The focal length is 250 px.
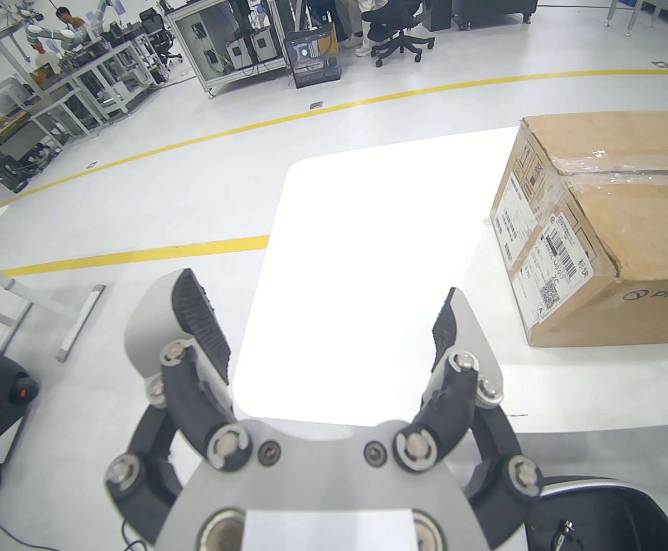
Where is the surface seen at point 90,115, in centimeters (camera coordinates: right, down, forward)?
(-351.7, -245.3, 342.7)

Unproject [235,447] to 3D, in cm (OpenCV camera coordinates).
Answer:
(-2.2, 4.2, 6.0)

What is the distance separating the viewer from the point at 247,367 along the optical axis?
0.381 m

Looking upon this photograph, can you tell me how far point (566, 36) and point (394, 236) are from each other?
12.317ft

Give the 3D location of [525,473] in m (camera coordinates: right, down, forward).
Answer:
(0.055, 0.053, 0.062)

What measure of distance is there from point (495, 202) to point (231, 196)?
1707 mm

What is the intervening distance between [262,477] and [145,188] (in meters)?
2.696

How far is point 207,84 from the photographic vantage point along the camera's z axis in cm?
294.2

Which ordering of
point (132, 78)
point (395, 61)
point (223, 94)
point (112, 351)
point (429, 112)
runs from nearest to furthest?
point (112, 351) < point (429, 112) < point (395, 61) < point (223, 94) < point (132, 78)

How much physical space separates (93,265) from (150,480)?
222.4cm

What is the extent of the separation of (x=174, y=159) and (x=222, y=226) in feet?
4.297

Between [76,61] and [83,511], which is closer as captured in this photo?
[83,511]

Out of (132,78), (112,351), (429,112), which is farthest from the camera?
(132,78)

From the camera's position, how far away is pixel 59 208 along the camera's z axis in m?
2.315

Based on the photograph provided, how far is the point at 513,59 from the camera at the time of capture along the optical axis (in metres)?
2.022

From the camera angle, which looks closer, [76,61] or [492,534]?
[492,534]

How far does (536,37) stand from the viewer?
2204 mm

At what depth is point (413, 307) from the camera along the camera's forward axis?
0.369 m

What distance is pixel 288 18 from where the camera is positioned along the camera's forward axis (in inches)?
91.20

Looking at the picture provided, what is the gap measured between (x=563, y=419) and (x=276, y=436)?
35.5cm

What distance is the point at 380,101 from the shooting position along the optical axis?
204.0 centimetres

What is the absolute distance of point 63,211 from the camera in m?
2.261

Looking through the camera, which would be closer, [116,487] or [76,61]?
[116,487]
